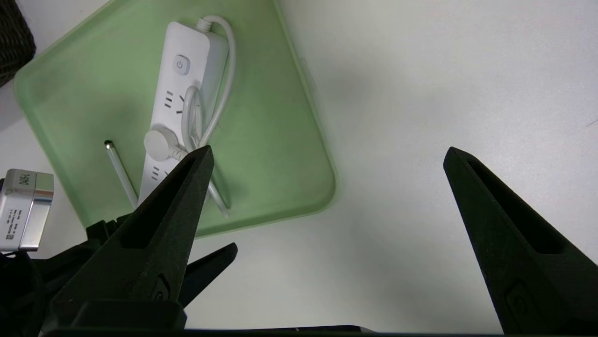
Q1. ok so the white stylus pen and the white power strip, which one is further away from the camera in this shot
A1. the white stylus pen

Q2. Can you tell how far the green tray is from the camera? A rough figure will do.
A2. roughly 36 cm

